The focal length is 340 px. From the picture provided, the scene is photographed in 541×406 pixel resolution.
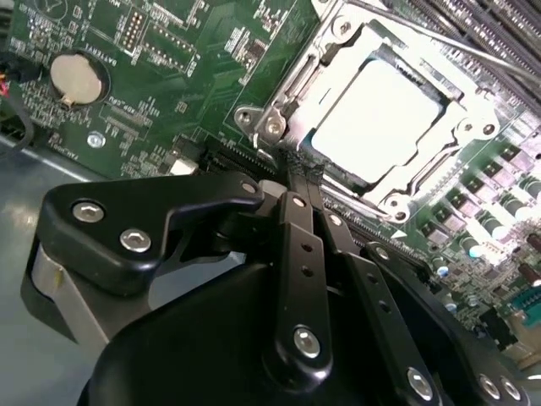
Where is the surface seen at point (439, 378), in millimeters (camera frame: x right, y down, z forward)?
(43, 45, 84)

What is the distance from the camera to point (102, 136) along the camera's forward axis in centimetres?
15.2

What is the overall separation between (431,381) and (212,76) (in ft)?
0.416

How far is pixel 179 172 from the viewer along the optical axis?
0.142 metres

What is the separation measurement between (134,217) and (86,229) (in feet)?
0.038

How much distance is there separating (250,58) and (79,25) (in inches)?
2.66

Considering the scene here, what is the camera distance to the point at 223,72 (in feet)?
0.453

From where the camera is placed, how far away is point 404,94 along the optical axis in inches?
5.27

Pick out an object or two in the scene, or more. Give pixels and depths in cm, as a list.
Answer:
- cover (292,85): 13.5 cm
- thin lever (435,36): 12.9 cm
- cpu (379,114): 13.8 cm

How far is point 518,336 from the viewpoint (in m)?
0.197

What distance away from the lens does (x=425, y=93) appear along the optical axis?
0.136 metres

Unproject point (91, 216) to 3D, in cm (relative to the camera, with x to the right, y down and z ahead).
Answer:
(-3.8, 0.3, 7.2)

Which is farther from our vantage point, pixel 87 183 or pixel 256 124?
pixel 256 124

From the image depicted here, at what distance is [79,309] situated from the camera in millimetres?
67

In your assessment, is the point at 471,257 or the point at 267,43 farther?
the point at 471,257

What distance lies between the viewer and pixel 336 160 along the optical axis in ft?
0.490

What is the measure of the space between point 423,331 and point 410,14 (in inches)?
4.40

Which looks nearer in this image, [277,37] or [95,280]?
[95,280]
